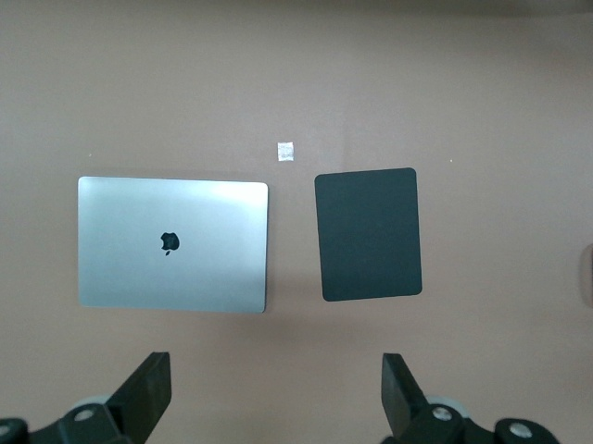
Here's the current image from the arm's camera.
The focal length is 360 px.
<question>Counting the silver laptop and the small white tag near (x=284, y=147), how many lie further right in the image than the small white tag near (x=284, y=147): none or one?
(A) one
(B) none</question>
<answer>B</answer>
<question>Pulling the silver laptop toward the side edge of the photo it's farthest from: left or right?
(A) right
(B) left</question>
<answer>A</answer>
